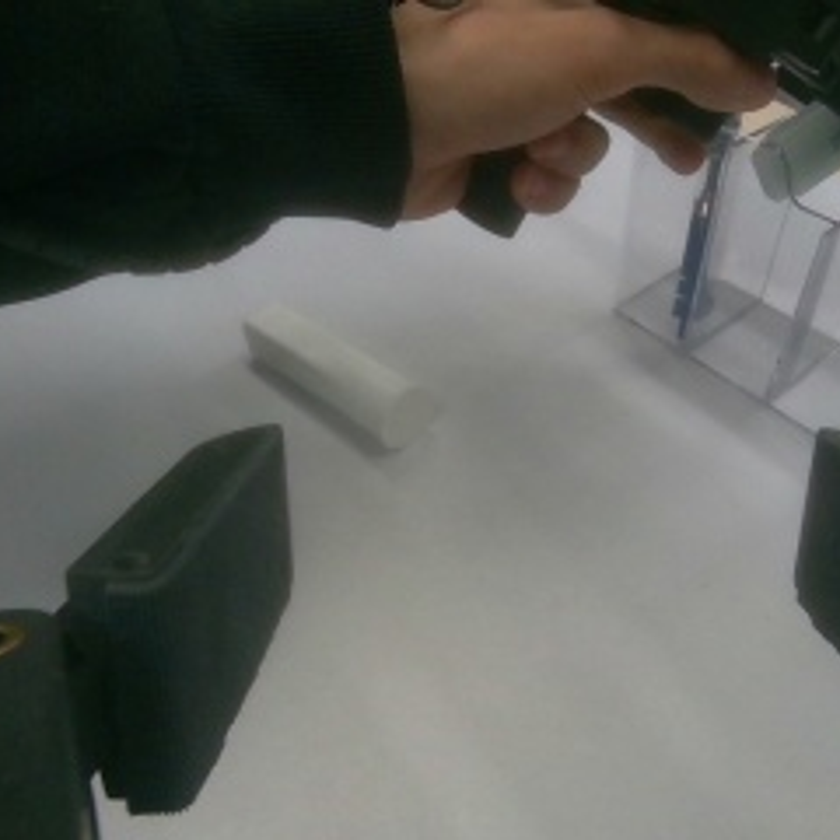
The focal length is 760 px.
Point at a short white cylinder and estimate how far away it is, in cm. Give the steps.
Location: (337, 376)
Endpoints: (321, 400), (354, 346)
Apparent size = √((354 − 321)² + (400 − 346)²) = 63 px
Actual size ≈ 2.5 cm
Depth = focal length × actual size / apparent size = 760 × 2.5 / 63 = 30.2 cm
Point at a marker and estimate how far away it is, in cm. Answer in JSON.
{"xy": [806, 148], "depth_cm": 25.8}
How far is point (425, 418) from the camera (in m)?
0.295
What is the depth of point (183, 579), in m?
0.069
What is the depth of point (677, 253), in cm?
30.2
